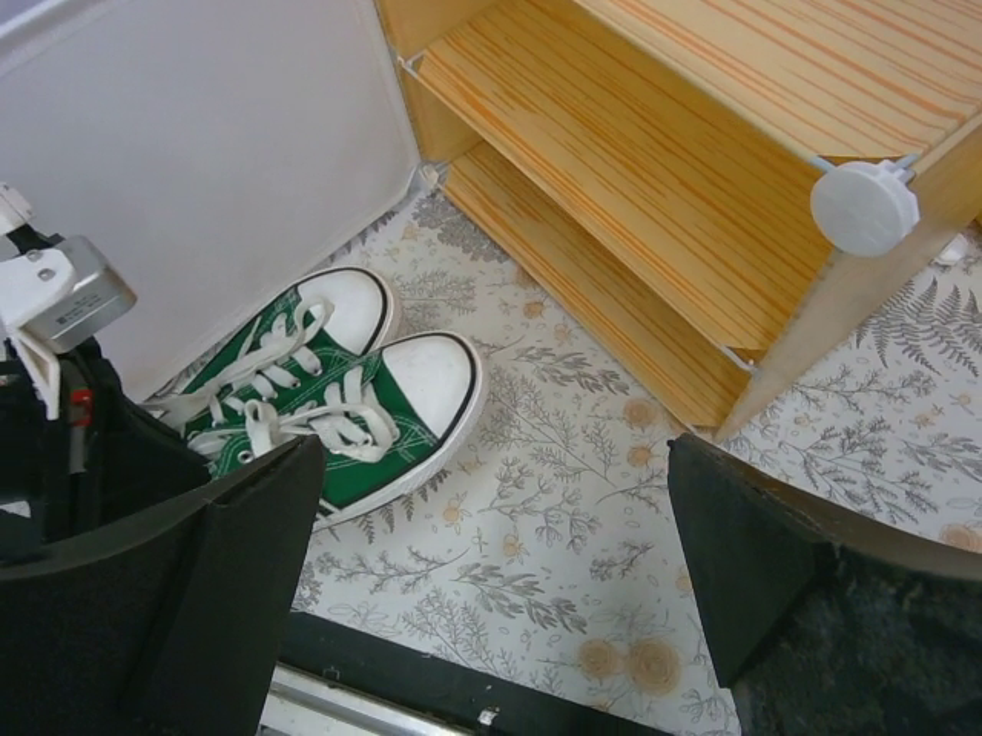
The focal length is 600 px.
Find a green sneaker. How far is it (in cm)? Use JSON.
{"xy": [390, 414], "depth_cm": 36.6}
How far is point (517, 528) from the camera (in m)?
0.497
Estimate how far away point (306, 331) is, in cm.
40.8
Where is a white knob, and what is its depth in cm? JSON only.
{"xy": [864, 206], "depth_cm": 20.9}
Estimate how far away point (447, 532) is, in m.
0.501
